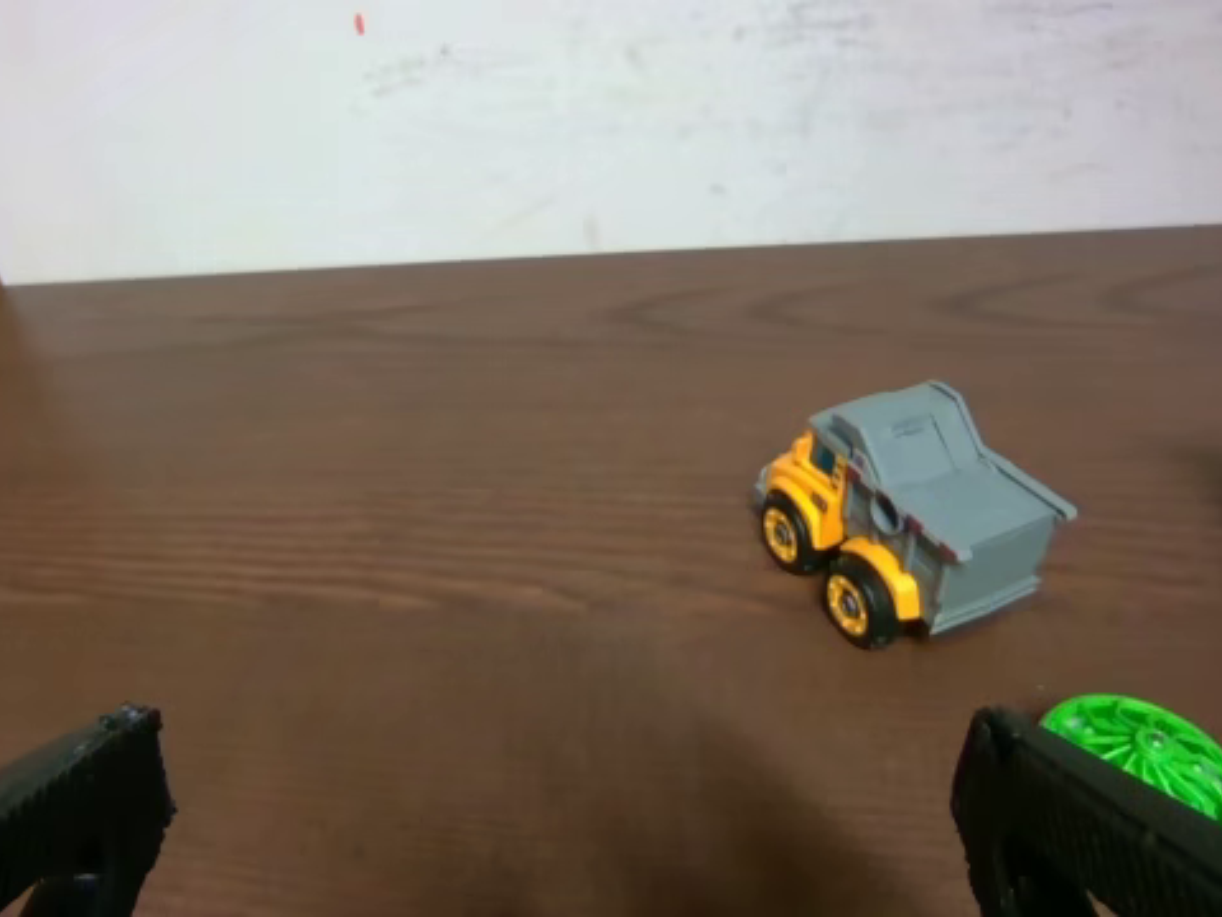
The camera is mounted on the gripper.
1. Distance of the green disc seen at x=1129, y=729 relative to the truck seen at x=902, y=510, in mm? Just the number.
87
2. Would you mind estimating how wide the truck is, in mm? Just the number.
87
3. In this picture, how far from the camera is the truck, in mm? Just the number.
266
